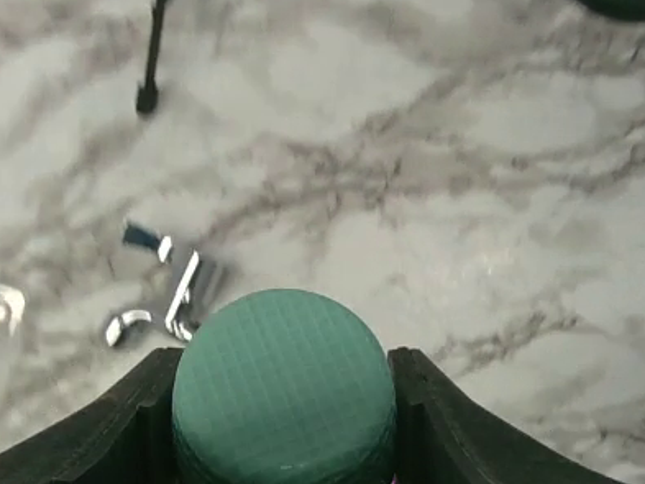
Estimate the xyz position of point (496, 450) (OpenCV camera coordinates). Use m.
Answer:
(0.023, 0.027, 0.083)

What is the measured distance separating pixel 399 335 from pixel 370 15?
20.8 centimetres

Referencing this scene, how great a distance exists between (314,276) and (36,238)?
193 millimetres

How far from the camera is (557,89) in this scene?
0.404 m

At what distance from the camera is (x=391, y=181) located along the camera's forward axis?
40.8 cm

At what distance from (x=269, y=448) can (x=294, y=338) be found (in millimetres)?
22

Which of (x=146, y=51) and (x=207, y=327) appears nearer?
(x=207, y=327)

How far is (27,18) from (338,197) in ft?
0.862

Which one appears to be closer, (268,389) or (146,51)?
(268,389)

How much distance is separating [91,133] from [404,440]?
388 mm

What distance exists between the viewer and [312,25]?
0.433 metres

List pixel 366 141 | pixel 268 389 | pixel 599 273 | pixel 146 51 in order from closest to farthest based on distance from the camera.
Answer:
pixel 268 389 < pixel 599 273 < pixel 366 141 < pixel 146 51

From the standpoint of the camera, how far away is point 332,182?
41.4 cm

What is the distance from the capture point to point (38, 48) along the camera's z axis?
0.459 metres

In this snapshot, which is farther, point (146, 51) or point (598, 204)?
point (146, 51)

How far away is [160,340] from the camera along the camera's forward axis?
1.348 ft

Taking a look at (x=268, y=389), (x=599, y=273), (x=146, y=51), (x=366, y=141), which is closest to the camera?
(x=268, y=389)

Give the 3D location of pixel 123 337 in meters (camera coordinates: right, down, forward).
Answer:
(-0.124, 0.060, 0.400)

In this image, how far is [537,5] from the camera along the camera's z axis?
41.4 centimetres

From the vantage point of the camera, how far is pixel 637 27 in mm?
403

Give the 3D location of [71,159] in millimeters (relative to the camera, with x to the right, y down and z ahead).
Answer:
(-172, -56, 441)

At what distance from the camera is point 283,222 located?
41.4 centimetres

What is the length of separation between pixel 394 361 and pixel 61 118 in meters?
0.390
